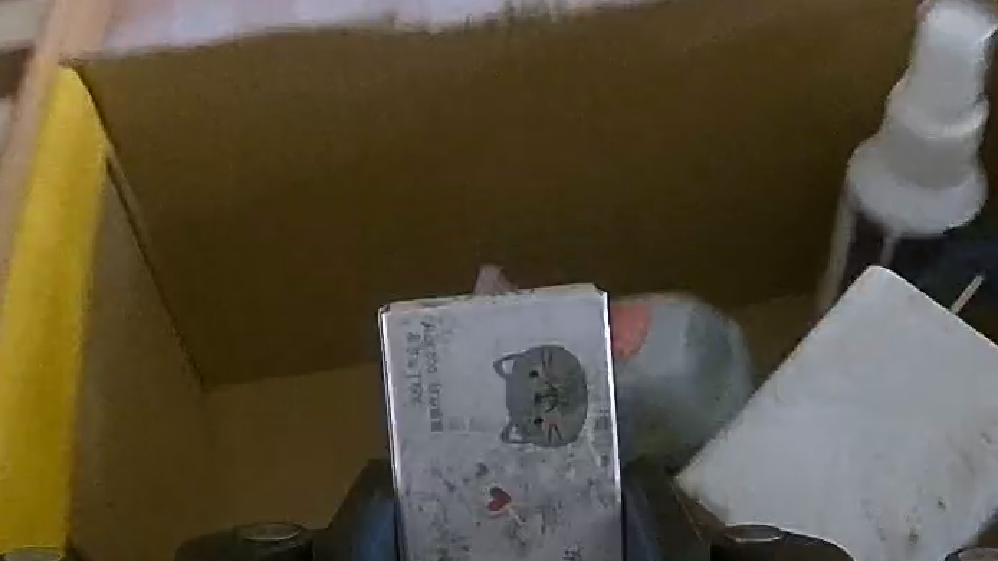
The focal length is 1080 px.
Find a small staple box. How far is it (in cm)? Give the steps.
Location: (502, 488)
Edges: (396, 494), (619, 475)
Size in pixels = √((619 − 396)² + (494 − 475)²) = 224 px
True size ≈ 2.9 cm
Distance from the camera = focal length × true size / size in pixels = 1080 × 2.9 / 224 = 14.0 cm
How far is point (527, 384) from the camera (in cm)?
13.7
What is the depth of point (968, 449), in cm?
14.9
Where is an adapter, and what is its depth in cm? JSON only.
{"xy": [877, 426], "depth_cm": 15.5}
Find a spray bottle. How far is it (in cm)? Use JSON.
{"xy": [929, 143], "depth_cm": 21.8}
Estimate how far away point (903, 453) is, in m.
0.152
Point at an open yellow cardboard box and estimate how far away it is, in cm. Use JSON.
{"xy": [23, 271], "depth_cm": 17.4}
